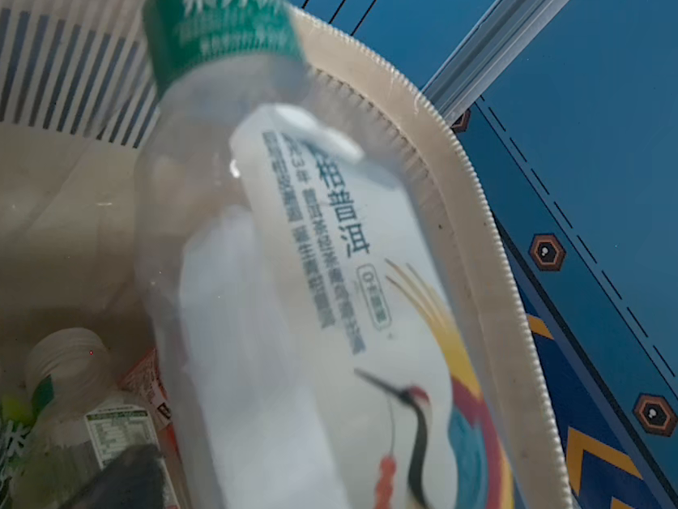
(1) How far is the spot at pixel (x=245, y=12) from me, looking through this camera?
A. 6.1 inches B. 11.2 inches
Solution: A
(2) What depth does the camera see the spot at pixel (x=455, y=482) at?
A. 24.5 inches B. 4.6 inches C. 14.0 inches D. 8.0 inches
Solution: B
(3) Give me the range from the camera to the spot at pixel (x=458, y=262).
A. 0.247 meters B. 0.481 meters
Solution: A
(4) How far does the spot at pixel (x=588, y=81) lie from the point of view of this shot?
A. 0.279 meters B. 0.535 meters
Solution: B
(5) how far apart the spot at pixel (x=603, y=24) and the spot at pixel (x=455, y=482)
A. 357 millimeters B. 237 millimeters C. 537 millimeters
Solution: C
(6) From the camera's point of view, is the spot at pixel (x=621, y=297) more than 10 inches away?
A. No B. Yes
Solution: B
